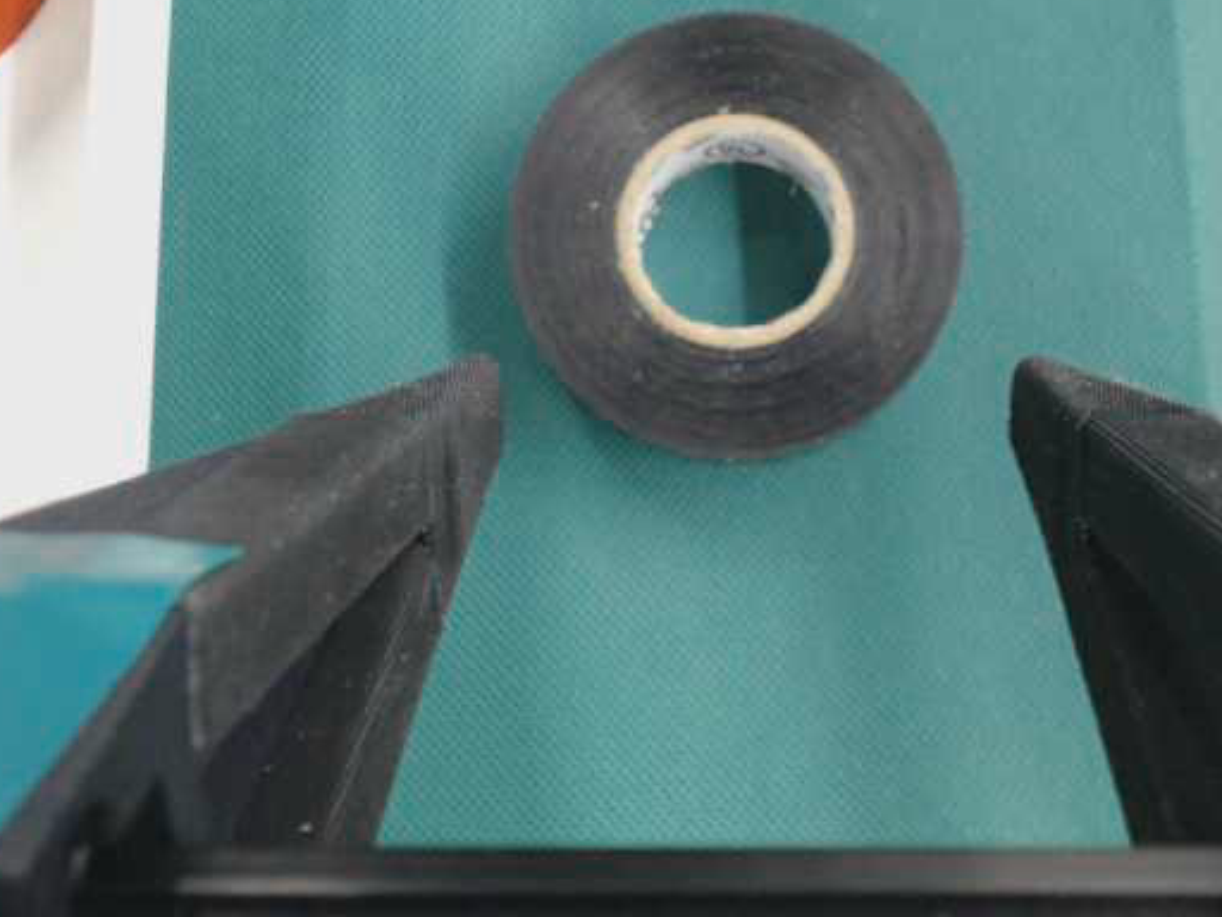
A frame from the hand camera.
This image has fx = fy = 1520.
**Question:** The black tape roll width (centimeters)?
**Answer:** 6.8 cm wide.

